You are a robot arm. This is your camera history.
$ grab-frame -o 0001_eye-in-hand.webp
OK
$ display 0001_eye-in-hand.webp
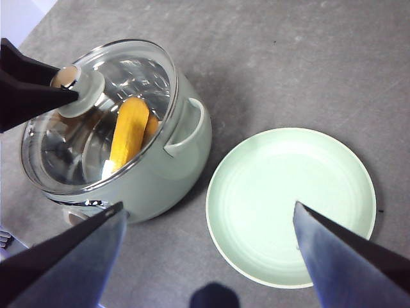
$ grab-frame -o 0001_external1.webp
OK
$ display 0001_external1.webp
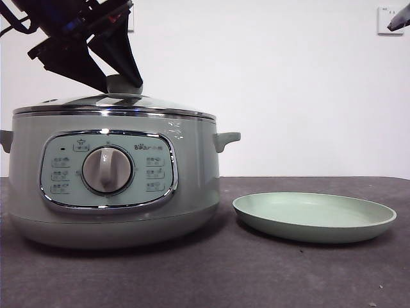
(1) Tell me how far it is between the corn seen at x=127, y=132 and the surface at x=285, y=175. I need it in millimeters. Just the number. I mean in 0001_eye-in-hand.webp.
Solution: 229
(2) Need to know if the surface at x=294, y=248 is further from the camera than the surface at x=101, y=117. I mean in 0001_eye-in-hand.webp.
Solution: no
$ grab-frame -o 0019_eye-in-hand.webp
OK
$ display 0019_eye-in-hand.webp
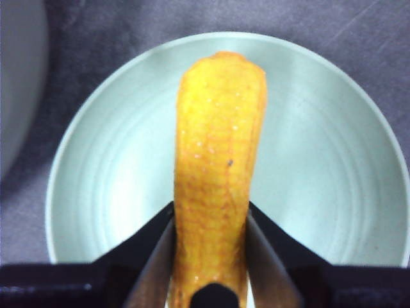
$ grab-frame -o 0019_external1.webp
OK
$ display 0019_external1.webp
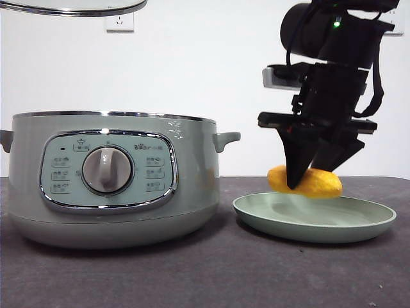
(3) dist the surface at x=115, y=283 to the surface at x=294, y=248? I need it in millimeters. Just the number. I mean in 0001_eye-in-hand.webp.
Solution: 257
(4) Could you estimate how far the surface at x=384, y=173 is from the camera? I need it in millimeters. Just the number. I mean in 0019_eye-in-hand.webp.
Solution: 169
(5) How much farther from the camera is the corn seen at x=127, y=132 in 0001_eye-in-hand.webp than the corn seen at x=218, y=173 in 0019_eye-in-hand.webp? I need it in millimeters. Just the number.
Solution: 311
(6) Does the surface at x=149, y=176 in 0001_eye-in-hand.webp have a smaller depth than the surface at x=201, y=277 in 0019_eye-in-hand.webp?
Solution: no
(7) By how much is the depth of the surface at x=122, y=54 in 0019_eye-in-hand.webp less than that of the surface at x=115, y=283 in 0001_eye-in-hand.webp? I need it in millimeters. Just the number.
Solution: 219
